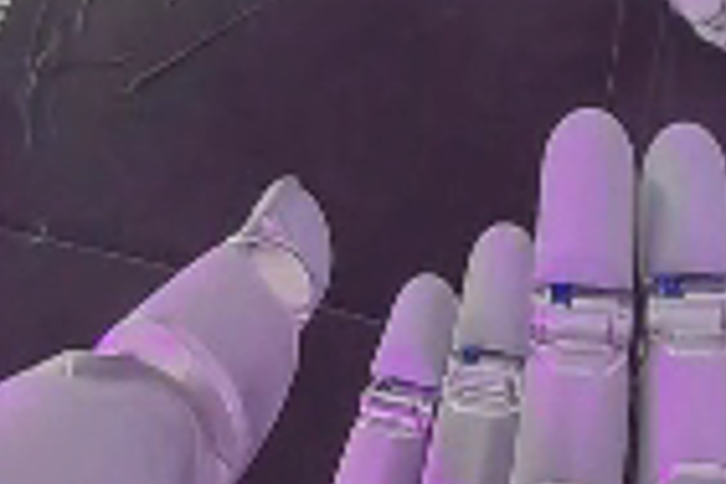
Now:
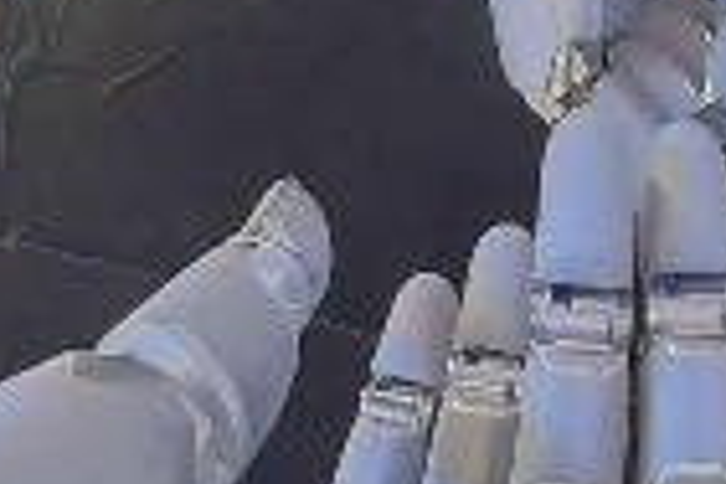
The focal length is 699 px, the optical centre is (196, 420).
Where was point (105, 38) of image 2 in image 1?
[128, 34]
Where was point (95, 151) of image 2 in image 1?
[119, 147]
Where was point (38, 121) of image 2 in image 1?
[62, 117]
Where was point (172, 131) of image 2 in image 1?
[196, 125]
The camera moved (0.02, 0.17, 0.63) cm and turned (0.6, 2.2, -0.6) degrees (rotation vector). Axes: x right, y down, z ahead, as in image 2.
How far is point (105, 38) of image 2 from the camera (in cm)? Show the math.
Same point in image 1: (128, 34)
Lens distortion: too large to triangulate
Depth by eye ≈ 105.7 cm
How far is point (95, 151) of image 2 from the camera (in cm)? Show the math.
Same point in image 1: (119, 147)
Lens distortion: too large to triangulate
Depth by eye ≈ 99.3 cm
